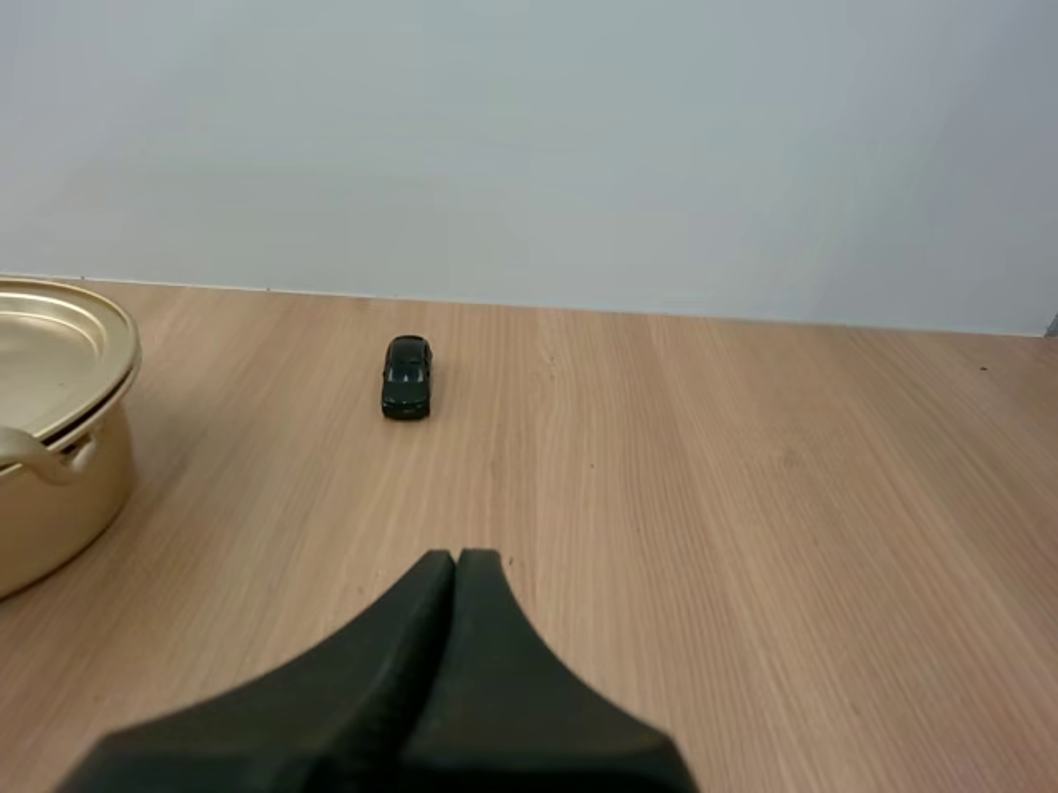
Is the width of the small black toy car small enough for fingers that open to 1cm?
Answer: no
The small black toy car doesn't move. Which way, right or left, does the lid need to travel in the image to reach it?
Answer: right
